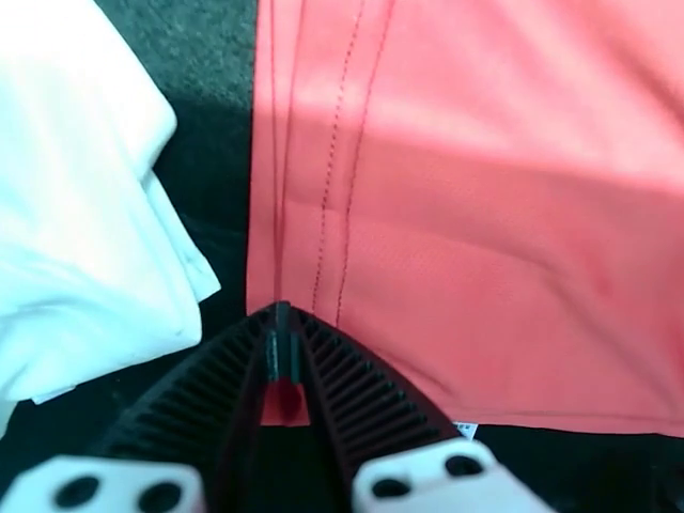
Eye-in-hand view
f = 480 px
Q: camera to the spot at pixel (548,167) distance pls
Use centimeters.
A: Approximately 12.8 cm.
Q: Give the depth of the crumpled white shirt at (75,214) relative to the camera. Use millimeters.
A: Estimated at 115 mm.
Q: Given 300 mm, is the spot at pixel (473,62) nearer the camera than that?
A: yes
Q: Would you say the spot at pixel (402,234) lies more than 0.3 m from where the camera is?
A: no
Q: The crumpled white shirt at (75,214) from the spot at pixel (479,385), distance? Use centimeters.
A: Roughly 11.9 cm.
